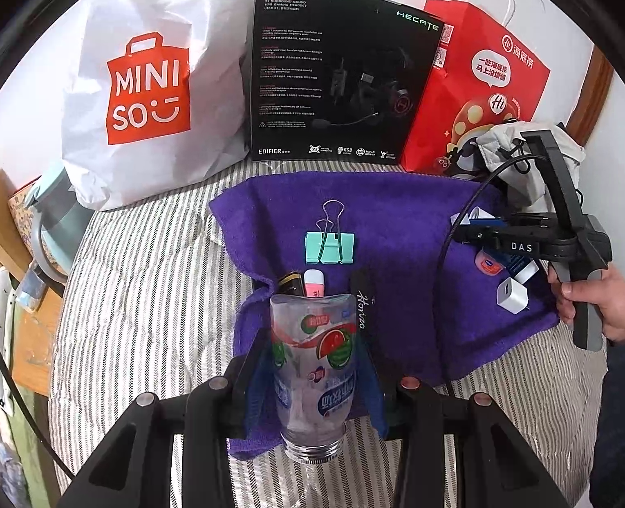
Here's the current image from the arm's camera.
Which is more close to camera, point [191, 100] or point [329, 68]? point [191, 100]
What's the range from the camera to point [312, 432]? 8.7 cm
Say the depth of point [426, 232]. 26.0 cm
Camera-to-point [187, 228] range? 23.7 cm
